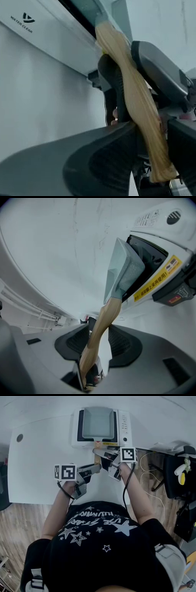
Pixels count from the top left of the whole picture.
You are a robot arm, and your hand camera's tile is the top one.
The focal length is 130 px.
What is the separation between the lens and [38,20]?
0.134 m

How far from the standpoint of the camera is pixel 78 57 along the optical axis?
0.667 ft

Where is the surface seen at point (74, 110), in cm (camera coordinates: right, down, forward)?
(-4.2, 2.3, 24.6)

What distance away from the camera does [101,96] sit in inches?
12.92

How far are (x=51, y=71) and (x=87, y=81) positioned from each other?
9.0 cm

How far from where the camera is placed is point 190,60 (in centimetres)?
68.4

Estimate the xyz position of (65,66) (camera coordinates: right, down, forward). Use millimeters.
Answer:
(-63, -56, 244)

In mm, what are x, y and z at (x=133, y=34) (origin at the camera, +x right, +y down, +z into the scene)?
(135, -265, 474)

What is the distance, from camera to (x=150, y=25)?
0.422 metres

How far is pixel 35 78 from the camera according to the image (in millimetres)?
193

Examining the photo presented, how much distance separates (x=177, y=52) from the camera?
593mm

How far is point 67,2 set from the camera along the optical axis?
150mm

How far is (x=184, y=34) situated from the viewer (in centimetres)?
45.7
